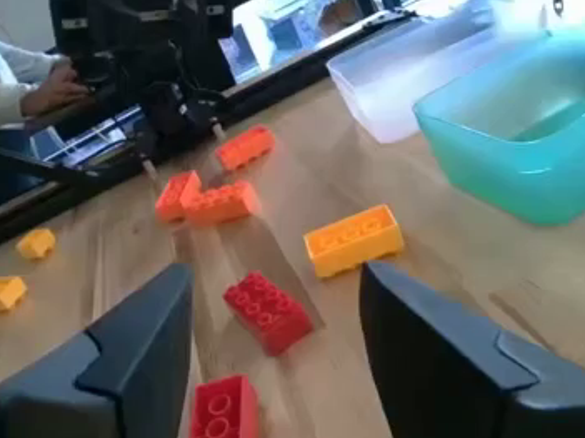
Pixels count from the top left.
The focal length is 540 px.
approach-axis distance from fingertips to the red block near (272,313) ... 20.2 cm.
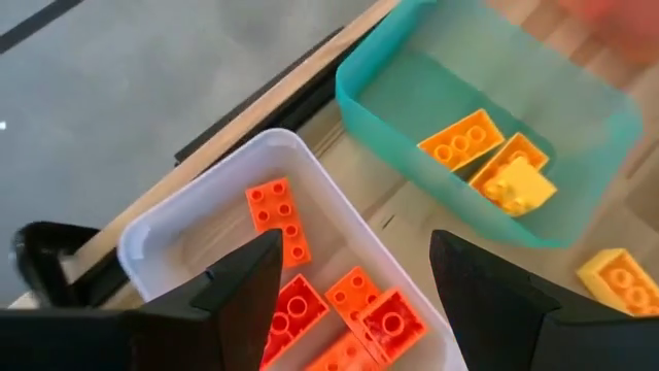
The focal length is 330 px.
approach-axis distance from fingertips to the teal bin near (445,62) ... 22.7 cm.
